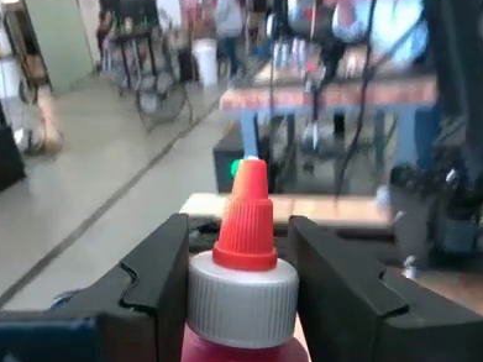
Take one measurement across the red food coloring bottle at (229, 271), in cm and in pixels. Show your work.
Physical size ~ 2.4 cm
Edge pixels: (189, 271), (295, 271)
Apparent size = 295 - 189 = 106 px
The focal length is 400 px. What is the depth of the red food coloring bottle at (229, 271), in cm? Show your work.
Depth = focal length * physical size / apparent size = 400 * 2.4 / 106 = 9.1 cm
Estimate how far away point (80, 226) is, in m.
2.580
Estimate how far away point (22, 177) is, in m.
3.526
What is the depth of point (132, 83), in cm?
545.8
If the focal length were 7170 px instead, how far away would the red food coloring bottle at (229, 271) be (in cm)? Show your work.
Depth = focal length * physical size / apparent size = 7170 * 2.4 / 106 = 162.3 cm
